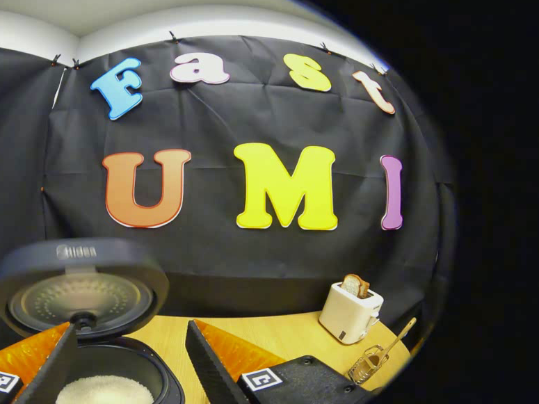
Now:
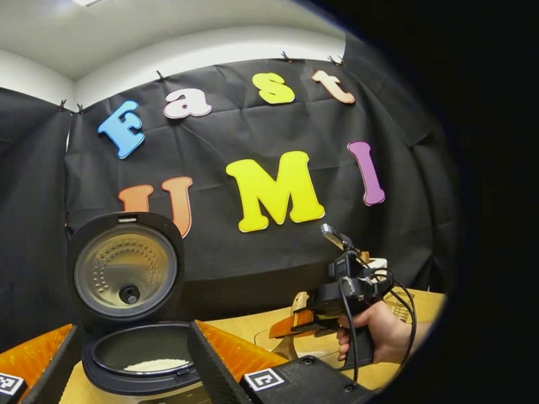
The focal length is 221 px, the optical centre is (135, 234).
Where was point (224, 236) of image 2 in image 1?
[218, 228]
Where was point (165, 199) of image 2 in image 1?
[156, 173]
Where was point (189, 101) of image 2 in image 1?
[203, 66]
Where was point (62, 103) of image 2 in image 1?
[55, 58]
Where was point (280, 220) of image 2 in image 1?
[286, 223]
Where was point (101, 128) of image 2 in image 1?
[94, 85]
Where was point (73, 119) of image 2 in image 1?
[66, 74]
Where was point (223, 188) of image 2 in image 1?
[227, 171]
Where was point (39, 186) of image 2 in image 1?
[17, 147]
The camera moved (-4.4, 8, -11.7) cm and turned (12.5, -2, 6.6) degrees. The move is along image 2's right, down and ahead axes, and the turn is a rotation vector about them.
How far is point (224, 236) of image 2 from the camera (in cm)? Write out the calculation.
Match in image 1: (218, 228)
Lens distortion: too large to triangulate
Depth ≈ 74.3 cm
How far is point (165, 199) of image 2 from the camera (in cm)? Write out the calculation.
Match in image 1: (156, 173)
Lens distortion: too large to triangulate
Depth ≈ 86.4 cm
